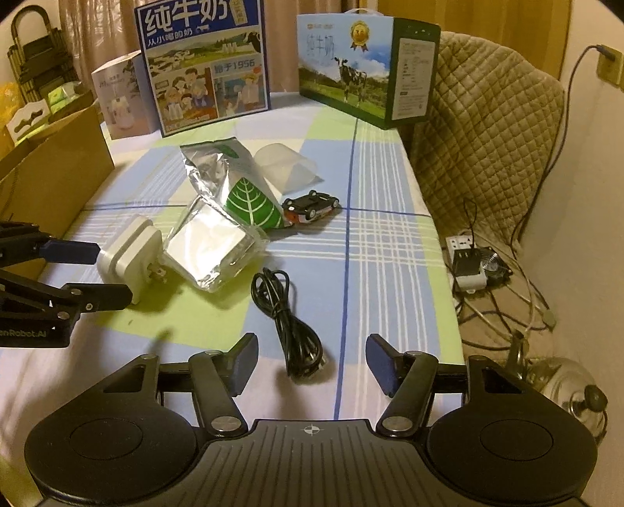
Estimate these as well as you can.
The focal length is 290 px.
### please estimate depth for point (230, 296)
Maybe 23.5 centimeters.

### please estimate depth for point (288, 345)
Maybe 18.5 centimeters.

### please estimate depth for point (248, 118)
Maybe 50.1 centimeters.

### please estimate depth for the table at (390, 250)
Maybe 26.5 centimeters.

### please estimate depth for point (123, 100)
Maybe 43.5 centimeters.

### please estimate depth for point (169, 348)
Maybe 20.1 centimeters.

